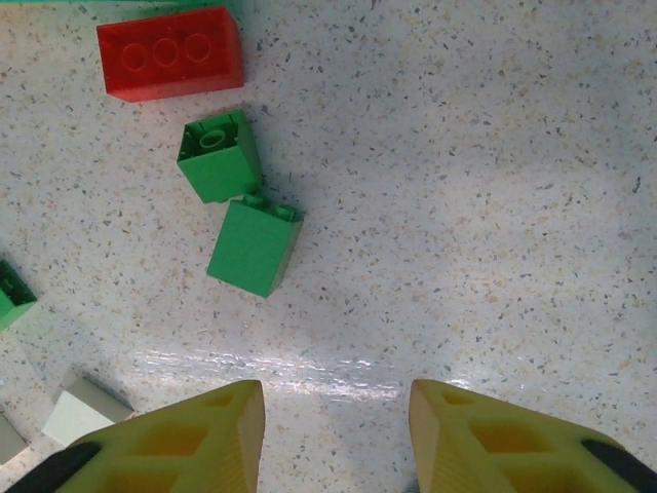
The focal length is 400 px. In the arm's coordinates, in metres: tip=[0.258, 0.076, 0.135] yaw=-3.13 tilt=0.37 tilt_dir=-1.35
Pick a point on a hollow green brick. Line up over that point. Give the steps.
Hollow green brick: at (16, 298)
Where the gripper would land: (354, 292)
Offset right in the image ≈ -0.197 m
Offset up in the image ≈ -0.005 m
Image right, in the arm's axes = (cos(yaw), sin(yaw)) = (cos(-3.13), sin(-3.13)) = (-1.000, -0.012)
Image up, in the arm's axes = (-sin(yaw), cos(yaw)) = (0.012, -1.000)
Move = offset right · image right + offset up · image up = -0.197 · (-1.000, -0.012) + (-0.005) · (0.012, -1.000) = (0.197, 0.007) m
New position = tip + move = (0.258, 0.076) + (0.197, 0.007) = (0.455, 0.083) m
Distance to move = √(0.197² + 0.007²) = 0.197 m
Lined up before the move (within 0.02 m)? 0.197 ≥ 0.02, so no
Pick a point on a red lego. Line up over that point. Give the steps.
Red lego: at (179, 53)
Where the gripper would land: (354, 292)
Offset right in the image ≈ -0.082 m
Offset up in the image ≈ 0.119 m
Image right, in the arm's axes = (cos(yaw), sin(yaw)) = (cos(-3.13), sin(-3.13)) = (-1.000, -0.012)
Image up, in the arm's axes = (-sin(yaw), cos(yaw)) = (0.012, -1.000)
Move = offset right · image right + offset up · image up = -0.082 · (-1.000, -0.012) + 0.119 · (0.012, -1.000) = (0.083, -0.118) m
New position = tip + move = (0.258, 0.076) + (0.083, -0.118) = (0.341, -0.042) m
Distance to move = √(0.083² + (-0.118)²) = 0.144 m
Lined up before the move (within 0.02 m)? 0.144 ≥ 0.02, so no
